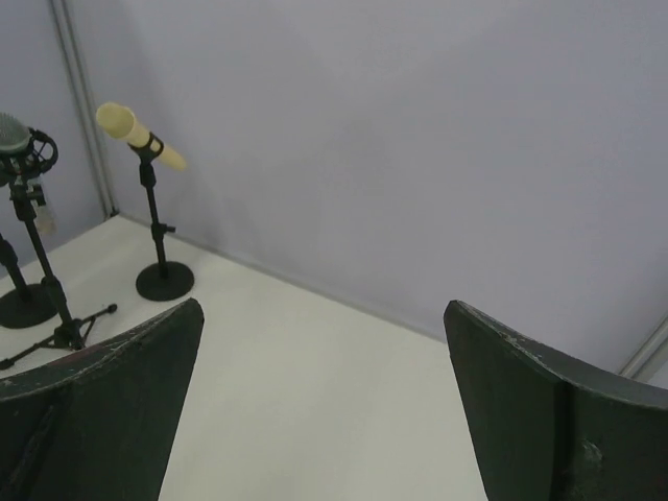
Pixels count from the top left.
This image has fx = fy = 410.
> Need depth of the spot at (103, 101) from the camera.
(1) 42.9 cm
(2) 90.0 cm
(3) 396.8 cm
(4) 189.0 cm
2
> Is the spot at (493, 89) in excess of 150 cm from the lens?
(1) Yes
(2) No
2
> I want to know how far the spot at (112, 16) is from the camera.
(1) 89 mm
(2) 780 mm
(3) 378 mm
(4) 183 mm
2
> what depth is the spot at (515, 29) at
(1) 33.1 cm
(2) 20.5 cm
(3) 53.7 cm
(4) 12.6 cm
3
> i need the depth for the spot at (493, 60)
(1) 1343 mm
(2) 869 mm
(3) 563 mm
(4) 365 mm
3
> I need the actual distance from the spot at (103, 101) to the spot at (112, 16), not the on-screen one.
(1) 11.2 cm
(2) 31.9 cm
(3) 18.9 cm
3
